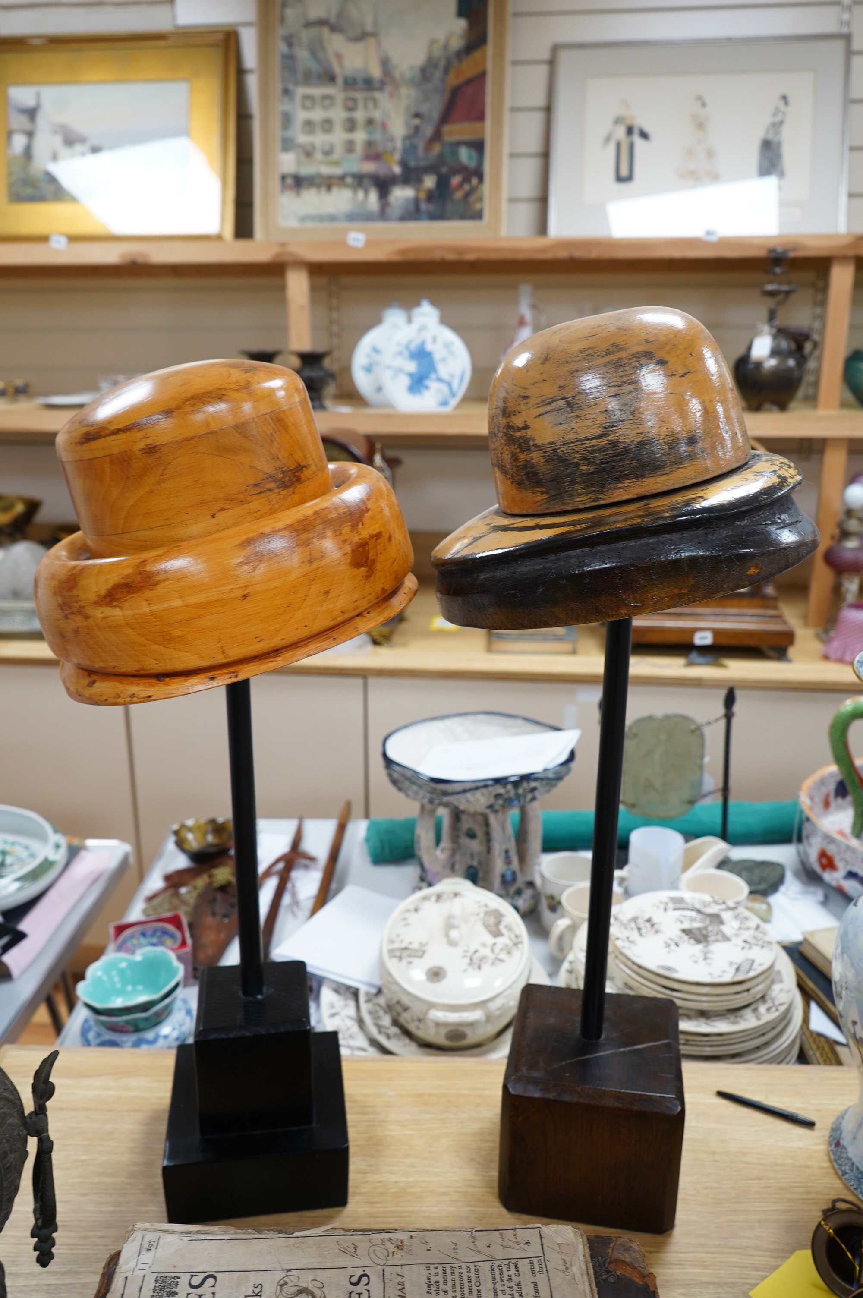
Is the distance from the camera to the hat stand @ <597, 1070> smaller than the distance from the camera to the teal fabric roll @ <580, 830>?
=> yep
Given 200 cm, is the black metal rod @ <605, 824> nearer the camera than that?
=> yep
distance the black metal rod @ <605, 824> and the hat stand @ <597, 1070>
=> Looks like 209 mm.
